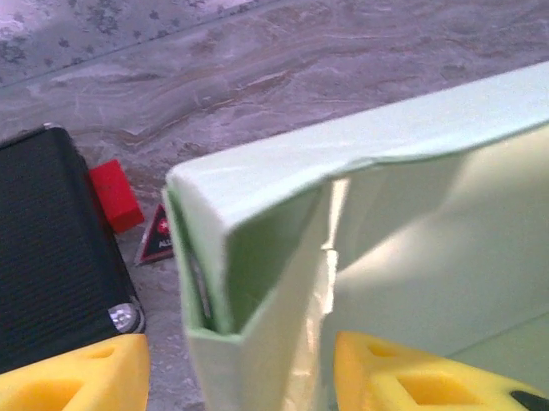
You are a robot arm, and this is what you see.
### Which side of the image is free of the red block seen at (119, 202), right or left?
Right.

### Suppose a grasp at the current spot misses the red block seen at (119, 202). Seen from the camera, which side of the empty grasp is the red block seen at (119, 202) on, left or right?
Left.

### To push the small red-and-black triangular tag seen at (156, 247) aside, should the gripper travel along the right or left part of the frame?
Left.

